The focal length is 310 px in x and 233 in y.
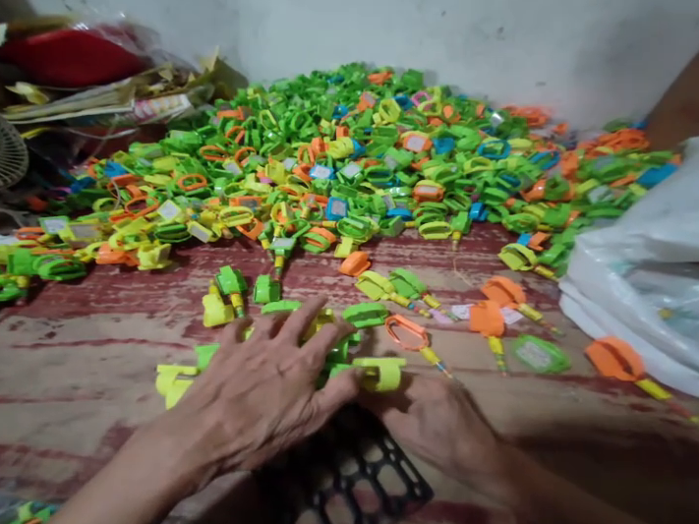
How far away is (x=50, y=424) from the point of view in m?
0.289

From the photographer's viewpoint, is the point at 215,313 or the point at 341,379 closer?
the point at 341,379

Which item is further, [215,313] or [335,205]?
[335,205]

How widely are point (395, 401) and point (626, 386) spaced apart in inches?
10.54

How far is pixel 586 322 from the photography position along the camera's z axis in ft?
1.251

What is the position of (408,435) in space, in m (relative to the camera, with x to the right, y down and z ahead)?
(0.044, 0.174, 0.225)

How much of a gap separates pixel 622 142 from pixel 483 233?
28.53 inches

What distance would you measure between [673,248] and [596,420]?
0.871ft

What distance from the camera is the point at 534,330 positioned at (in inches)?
15.30

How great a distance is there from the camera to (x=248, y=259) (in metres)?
0.518

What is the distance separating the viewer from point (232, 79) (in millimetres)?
974

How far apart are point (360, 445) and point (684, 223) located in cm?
47.4

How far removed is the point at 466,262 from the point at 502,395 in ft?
0.885

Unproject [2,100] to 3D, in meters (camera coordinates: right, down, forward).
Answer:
(-0.801, -0.493, 0.708)

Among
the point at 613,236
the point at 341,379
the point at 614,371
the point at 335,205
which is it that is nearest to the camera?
the point at 341,379

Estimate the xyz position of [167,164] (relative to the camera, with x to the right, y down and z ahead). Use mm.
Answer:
(-423, -298, 717)

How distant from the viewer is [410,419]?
235 millimetres

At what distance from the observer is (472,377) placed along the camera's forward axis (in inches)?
13.13

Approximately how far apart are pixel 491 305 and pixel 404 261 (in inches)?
7.08

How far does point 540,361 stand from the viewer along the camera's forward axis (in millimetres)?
333

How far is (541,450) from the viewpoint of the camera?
10.69 inches

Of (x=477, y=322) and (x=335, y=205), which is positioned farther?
(x=335, y=205)

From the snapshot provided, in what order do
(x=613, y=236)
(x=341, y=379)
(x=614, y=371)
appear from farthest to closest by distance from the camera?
(x=613, y=236) → (x=614, y=371) → (x=341, y=379)
